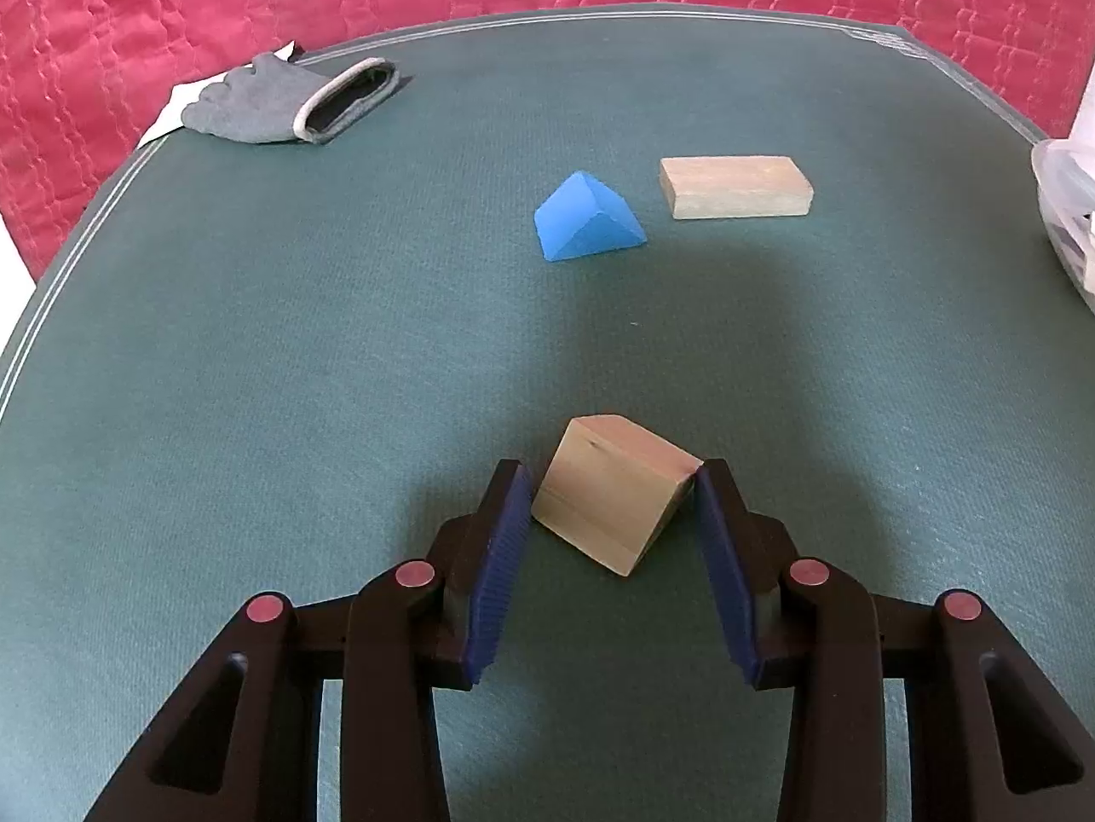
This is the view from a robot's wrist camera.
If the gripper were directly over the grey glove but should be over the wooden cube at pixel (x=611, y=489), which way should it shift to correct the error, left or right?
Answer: right
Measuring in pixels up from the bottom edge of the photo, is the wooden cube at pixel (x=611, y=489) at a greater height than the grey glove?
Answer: no
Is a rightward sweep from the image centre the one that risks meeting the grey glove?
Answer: no
